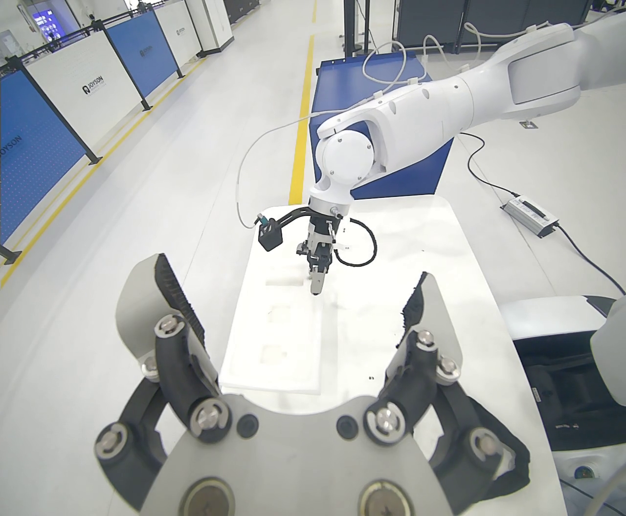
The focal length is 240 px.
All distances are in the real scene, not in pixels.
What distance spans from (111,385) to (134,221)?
50.92 inches

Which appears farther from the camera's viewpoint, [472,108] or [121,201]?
[121,201]

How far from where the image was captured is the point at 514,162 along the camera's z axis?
1.644 meters

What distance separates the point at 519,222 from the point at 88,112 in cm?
434.9

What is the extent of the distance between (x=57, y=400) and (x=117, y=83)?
12.655 ft

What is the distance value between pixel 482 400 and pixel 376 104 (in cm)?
53.4

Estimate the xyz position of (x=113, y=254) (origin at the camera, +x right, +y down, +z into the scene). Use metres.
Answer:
(-1.388, -0.060, 1.698)

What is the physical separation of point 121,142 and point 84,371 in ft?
9.864

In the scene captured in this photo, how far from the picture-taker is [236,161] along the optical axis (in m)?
2.164

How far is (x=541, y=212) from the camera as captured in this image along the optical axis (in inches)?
49.47

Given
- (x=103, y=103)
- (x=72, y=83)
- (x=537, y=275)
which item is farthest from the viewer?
(x=103, y=103)

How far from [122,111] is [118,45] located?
0.881m

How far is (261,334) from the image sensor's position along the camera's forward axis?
0.508 m

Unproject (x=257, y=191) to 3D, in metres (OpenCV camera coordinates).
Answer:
(-0.326, -0.556, 1.841)

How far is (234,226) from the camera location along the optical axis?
1.648m

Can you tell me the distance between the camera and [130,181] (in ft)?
7.486

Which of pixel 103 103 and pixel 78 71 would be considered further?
pixel 103 103

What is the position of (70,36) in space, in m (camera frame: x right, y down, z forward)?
(-2.717, -2.681, 2.346)

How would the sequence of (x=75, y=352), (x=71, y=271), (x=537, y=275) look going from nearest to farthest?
(x=537, y=275), (x=75, y=352), (x=71, y=271)

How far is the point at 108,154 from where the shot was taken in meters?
2.794

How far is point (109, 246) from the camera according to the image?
175.7cm

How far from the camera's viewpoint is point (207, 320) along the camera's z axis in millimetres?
1261

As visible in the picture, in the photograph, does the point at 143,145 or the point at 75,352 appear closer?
the point at 75,352
